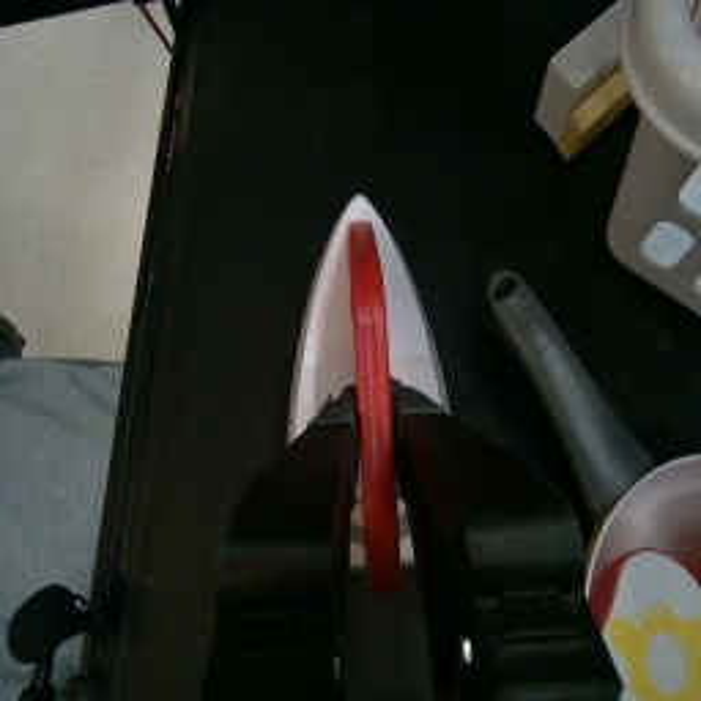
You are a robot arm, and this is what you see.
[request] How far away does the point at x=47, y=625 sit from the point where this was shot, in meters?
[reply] Approx. 0.209 meters
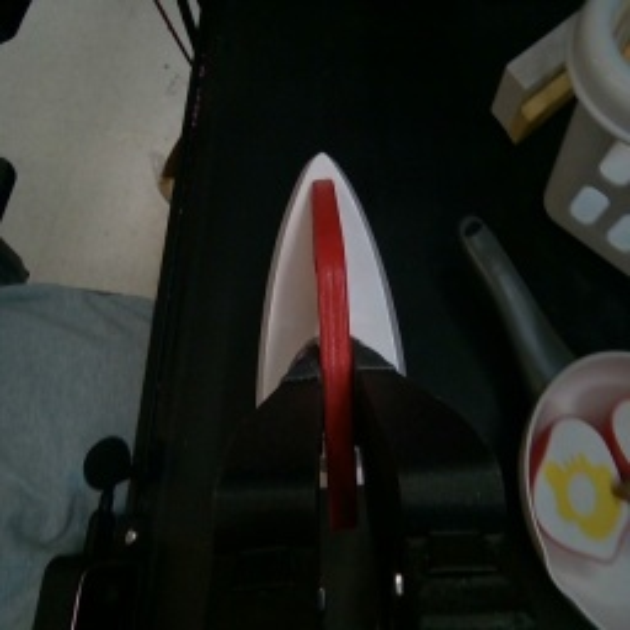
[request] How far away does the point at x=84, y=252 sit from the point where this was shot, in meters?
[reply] Approx. 1.158 meters
